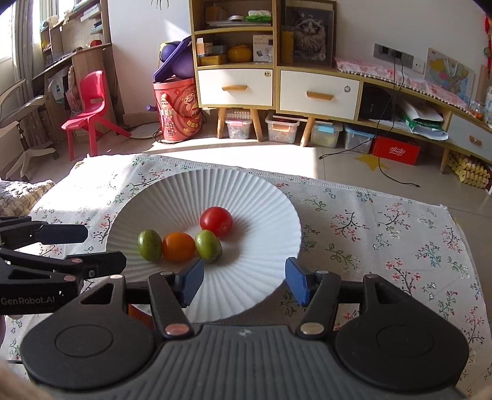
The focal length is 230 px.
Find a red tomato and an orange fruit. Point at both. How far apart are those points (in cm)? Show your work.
Red tomato: pixel (216, 222), depth ≈ 25.1 cm
Orange fruit: pixel (178, 246), depth ≈ 23.0 cm
Gap across the image ≈ 4.5 cm
Depth gap = 25.1 - 23.0 = 2.1 cm
Distance = √(gap across the image² + depth gap²) = √(4.5² + 2.1²) = 5.0 cm
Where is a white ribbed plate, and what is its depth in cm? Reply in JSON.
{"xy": [276, 200], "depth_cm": 26.7}
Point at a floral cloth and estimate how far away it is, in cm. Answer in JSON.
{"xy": [384, 234], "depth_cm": 27.4}
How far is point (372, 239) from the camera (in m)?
0.269
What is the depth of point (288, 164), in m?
1.014
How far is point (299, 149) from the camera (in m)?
1.115
